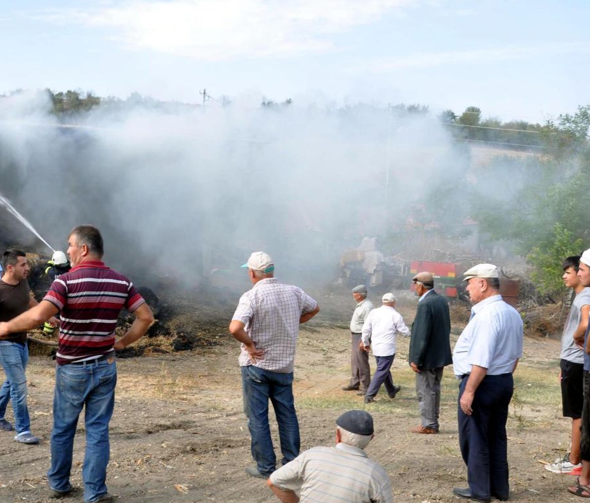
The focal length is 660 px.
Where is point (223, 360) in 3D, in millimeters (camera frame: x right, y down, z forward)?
(-1259, 1925, 11558)

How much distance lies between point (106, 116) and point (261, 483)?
14533mm

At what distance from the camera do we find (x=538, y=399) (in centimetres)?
939

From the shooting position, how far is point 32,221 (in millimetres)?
16008

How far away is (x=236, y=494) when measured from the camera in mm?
4889

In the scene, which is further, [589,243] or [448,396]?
[589,243]

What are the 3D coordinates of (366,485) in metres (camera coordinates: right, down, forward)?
(0.37, 1.20, 3.37)

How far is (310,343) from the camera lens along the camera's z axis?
46.1 ft

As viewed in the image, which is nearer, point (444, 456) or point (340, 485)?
point (340, 485)

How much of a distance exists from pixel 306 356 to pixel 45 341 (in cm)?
495

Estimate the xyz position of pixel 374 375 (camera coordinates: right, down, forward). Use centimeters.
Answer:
(104, 163, 860)

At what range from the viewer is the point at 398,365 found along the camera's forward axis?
12.4m

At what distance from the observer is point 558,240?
15.9 m

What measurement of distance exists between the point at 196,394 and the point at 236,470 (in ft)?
11.7

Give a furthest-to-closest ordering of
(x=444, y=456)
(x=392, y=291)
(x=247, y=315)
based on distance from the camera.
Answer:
(x=392, y=291)
(x=444, y=456)
(x=247, y=315)

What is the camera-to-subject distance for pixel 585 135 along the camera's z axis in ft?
57.6

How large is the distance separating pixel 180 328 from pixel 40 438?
277 inches

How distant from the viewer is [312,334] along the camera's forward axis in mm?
15207

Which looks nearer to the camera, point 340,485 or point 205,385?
point 340,485

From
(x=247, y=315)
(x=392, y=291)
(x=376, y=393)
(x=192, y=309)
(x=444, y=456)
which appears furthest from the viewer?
(x=392, y=291)

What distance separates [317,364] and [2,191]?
8644 millimetres

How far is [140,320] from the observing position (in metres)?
4.53

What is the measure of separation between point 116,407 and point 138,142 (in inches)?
443
